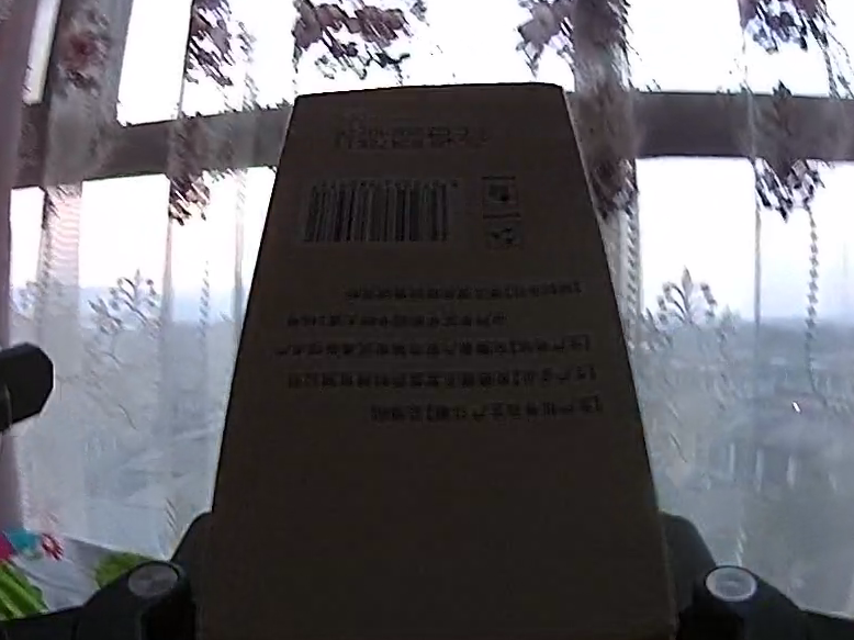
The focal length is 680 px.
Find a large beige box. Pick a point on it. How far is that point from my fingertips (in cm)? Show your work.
Where the fingertips would meet: pixel (448, 464), depth ≈ 12.9 cm
Large beige box: pixel (437, 486), depth ≈ 7.7 cm
Ahead = object depth − fingertip depth = 7.7 − 12.9 = -5.2 cm
Right of the fingertips ≈ -0.2 cm
Down from the fingertips ≈ -1.2 cm
Straight-line distance = √(ahead² + right² + down²) = √((-5.2)² + (-0.2)² + (-1.2)²) = 5.3 cm
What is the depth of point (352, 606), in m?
0.07
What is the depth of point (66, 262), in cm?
76.3
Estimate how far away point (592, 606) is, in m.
0.07
